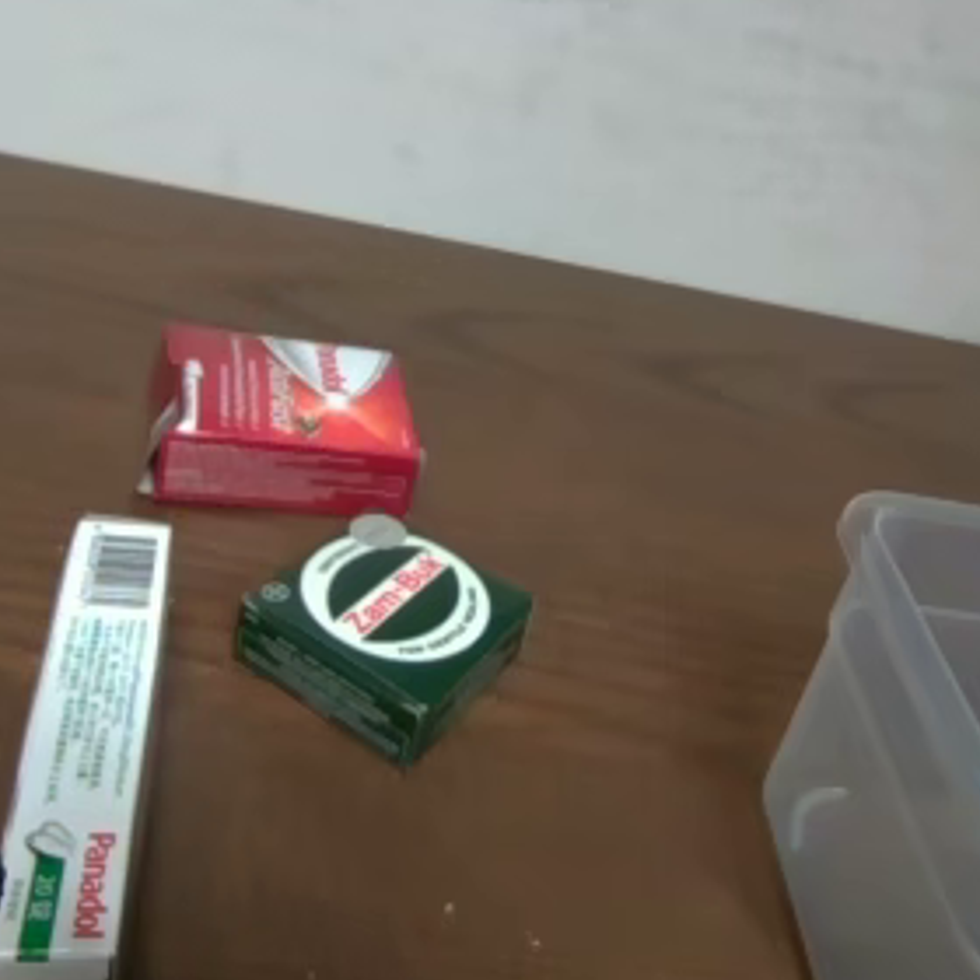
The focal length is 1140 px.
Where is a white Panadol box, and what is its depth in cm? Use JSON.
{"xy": [82, 775], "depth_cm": 22.6}
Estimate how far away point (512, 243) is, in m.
0.618
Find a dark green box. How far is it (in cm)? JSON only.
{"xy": [383, 631], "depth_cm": 31.9}
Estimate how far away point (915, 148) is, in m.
0.603
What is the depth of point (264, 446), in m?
0.375
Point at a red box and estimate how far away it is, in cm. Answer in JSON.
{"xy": [281, 414], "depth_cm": 38.5}
